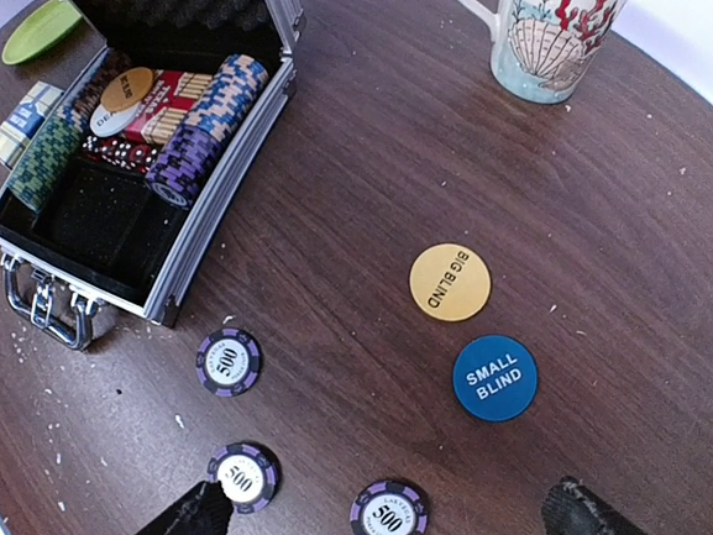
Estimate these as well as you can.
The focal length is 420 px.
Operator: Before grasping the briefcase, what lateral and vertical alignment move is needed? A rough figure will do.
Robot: 20 cm to the left, 2 cm up.
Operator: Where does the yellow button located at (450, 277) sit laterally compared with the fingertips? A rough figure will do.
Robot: 4 cm to the right.
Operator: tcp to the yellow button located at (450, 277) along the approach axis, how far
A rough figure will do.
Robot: 16 cm.
